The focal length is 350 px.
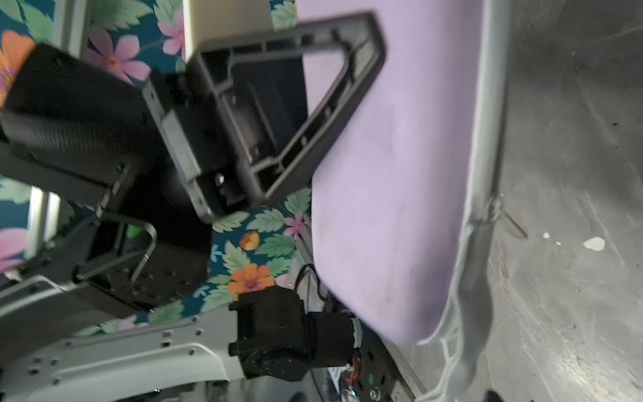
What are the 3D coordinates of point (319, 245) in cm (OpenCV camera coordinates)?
(0.1, 1.8, 16.0)

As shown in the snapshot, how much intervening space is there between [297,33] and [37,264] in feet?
0.867

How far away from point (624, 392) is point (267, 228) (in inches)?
25.55

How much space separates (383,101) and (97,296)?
0.251 metres

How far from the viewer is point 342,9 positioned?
10.9 cm

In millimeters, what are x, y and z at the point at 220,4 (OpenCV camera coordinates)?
(-43, -82, 170)

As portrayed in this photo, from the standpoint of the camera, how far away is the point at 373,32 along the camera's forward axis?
10.1 cm

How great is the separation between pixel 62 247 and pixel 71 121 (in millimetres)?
114

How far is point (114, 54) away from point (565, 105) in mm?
607

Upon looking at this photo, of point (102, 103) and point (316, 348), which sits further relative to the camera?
point (316, 348)

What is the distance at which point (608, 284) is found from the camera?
0.194 meters

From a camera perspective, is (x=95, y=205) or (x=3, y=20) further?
(x=3, y=20)

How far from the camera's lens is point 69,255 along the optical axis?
10.84 inches

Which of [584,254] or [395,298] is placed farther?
[584,254]

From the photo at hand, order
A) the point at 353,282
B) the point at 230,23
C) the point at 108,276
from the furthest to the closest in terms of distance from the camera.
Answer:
the point at 108,276
the point at 230,23
the point at 353,282

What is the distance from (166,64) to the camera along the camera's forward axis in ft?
1.996

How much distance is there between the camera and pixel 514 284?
0.258 m

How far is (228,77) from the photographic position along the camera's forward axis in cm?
15.2

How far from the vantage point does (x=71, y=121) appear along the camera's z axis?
0.678ft

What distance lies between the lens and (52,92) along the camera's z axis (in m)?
0.207

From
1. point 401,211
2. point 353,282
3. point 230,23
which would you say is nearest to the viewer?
point 401,211

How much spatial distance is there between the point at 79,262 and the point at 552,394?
0.332 meters

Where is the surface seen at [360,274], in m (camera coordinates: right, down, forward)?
(0.017, 0.027, 0.138)
